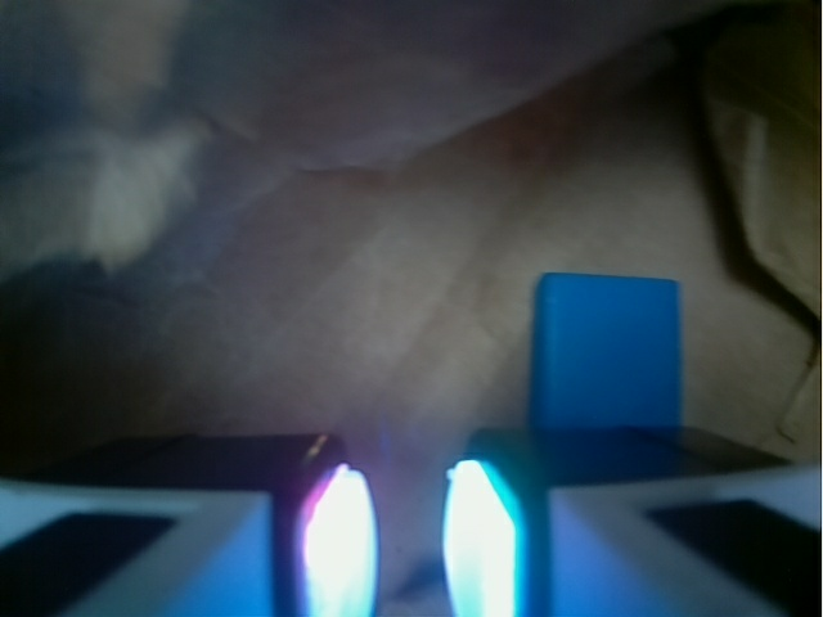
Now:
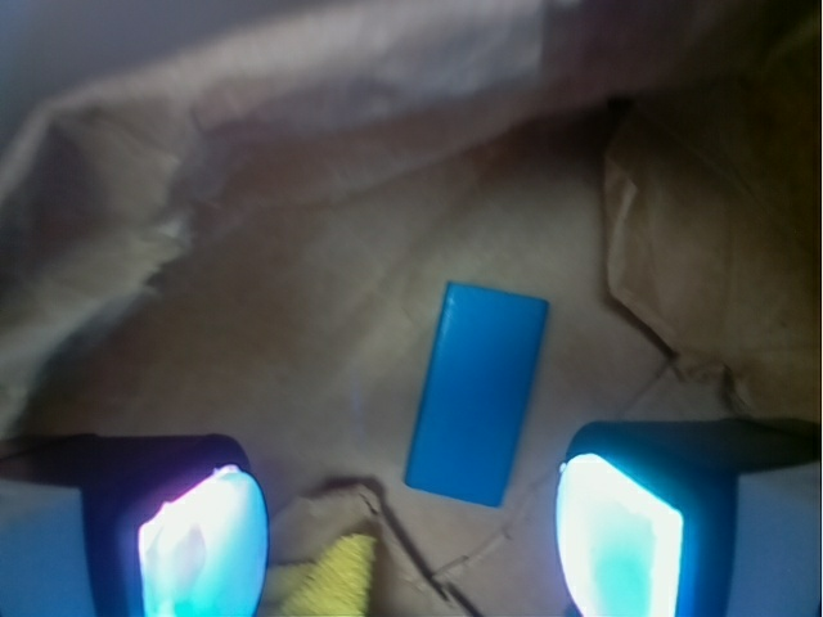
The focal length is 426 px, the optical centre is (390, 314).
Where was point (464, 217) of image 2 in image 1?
[539, 202]
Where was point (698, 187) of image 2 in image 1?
[796, 137]
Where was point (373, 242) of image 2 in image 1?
[436, 237]
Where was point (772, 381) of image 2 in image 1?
out of view
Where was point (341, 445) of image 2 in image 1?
[420, 520]
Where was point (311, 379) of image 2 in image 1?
[371, 431]
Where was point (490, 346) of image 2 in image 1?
[616, 349]
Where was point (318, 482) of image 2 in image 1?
[394, 578]
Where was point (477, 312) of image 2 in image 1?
[590, 307]
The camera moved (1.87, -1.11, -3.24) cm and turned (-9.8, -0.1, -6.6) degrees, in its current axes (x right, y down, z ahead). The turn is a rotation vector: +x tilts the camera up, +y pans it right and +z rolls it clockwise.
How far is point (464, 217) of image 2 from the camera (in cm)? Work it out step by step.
Same point in image 1: (539, 202)
Lens distortion: small
Without the rotation = (539, 202) rotated by (9.8, 0.1, 6.6) degrees = (566, 139)
Shift in x = 566 − 464 = 102 px
Pixels from centre = 566 − 390 = 176 px
Depth = (focal length × move right − pixels from centre × move ahead) / shift = (426 × 1.87 − 176 × (-3.24)) / 102 = (796.62 − (-570.24)) / 102 = 1366.86 / 102 = 13.4 cm
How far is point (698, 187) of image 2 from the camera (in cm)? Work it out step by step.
Same point in image 1: (796, 137)
Lens distortion: too large to triangulate
Estimated depth ≈ 12.0 cm
